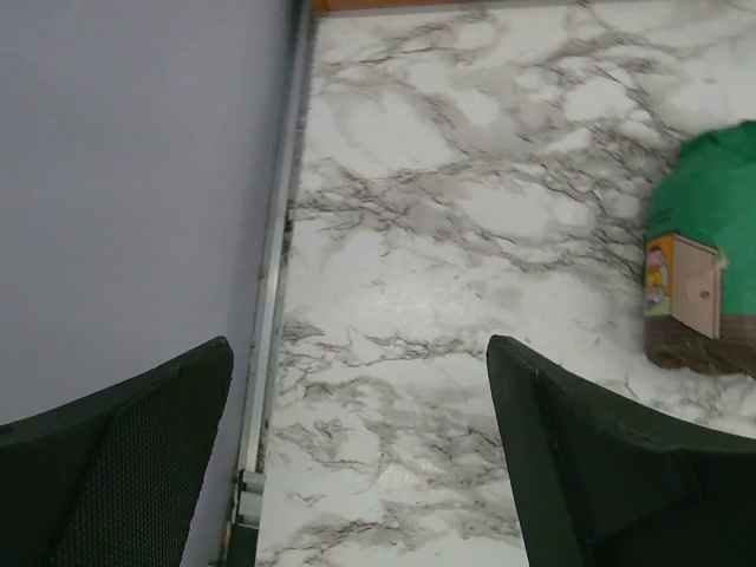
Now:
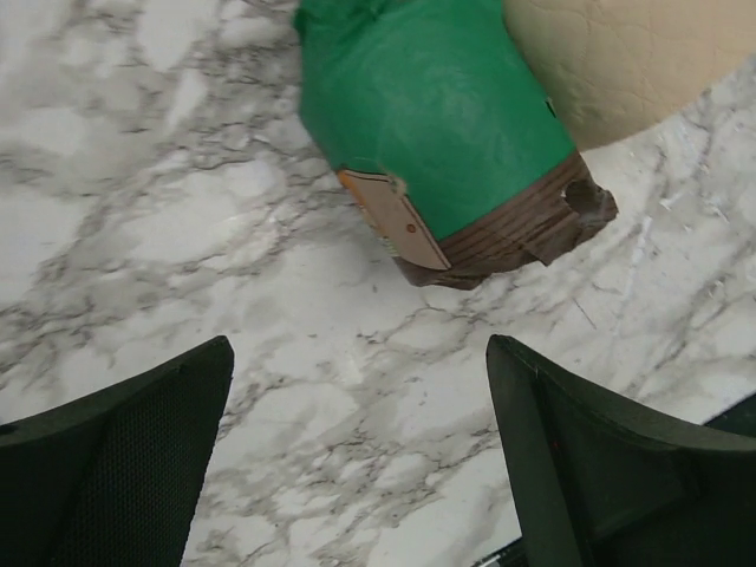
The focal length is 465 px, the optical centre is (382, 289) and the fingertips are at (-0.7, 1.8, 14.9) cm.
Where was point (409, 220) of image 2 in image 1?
[708, 288]
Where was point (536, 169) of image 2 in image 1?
out of view
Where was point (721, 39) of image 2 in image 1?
out of view
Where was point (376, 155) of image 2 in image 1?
[718, 233]
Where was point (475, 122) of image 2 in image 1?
out of view
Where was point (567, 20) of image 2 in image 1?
out of view
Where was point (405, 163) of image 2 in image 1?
[740, 250]
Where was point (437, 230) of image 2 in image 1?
[727, 305]
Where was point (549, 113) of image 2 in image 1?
out of view
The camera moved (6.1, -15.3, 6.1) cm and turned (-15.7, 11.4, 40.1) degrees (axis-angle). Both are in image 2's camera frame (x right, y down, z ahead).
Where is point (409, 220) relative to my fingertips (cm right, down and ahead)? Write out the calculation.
In image 1: (708, 288)
Lens distortion: small
With the camera's turn undone = (708, 288) rotated by (15.7, -11.4, -40.1) degrees = (499, -8)
Shift in y = -8 - 220 = -228 px
Pixels from centre = -8 - 289 = -297 px
Depth = (focal length * move down - pixels from centre * move ahead) / shift = (465 * (-15.3) - (-297) * 6.1) / (-228) = (-7114.5 - (-1811.7)) / (-228) = -5302.8 / (-228) = 23.3 cm
Right of the camera = (x - centre x) * depth / focal length = (409 - 382) * 23.3 / 465 = 1.4 cm
Down from the camera = (y - centre y) * depth / focal length = (220 - 289) * 23.3 / 465 = -3.5 cm
From the fingertips = (right, down, depth) - fingertips = (1.4, -3.5, 23.3) - (-0.7, 1.8, 14.9) = (2.1, -5.3, 8.4) cm
If I closed now, would that point be between the fingertips? no
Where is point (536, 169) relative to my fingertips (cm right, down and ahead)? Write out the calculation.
In image 1: out of view, so can't triangulate
Depth by eye: about 21.5 cm
Right of the camera = (x - centre x) * depth / focal length = (536 - 382) * 21.5 / 465 = 7.1 cm
Down from the camera = (y - centre y) * depth / focal length = (169 - 289) * 21.5 / 465 = -5.5 cm
From the fingertips = (right, down, depth) - fingertips = (7.1, -5.5, 21.5) - (-0.7, 1.8, 14.9) = (7.8, -7.3, 6.6) cm
If I closed now, would that point be between the fingertips? no
